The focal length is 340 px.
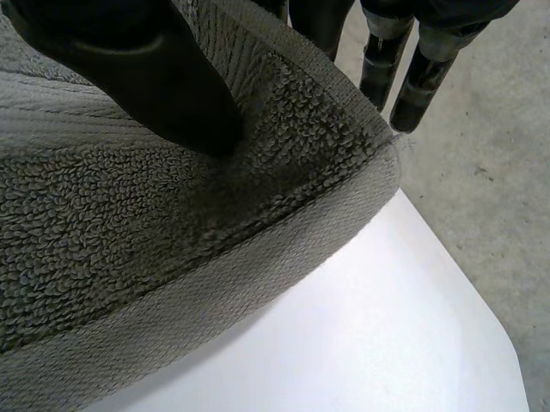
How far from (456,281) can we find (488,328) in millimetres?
72

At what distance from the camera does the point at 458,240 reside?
51.8 cm

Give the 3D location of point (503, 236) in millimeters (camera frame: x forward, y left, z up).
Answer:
(488, -336, -49)

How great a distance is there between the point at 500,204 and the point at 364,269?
0.927 ft

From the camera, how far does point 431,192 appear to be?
0.52m

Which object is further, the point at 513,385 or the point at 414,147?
the point at 414,147

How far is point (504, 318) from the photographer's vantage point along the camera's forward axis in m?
0.51

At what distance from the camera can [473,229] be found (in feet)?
1.66

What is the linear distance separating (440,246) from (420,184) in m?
0.10

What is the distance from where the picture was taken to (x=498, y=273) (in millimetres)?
499

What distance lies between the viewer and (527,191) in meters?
0.46

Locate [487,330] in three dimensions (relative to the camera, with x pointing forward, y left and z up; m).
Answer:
(0.453, -0.292, -0.173)

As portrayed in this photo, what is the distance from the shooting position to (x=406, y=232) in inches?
17.97

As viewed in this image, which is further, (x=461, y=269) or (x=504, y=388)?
(x=461, y=269)

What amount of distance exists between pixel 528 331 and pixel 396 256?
0.28 m

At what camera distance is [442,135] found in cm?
50.3

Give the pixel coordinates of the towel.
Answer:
(129, 257)
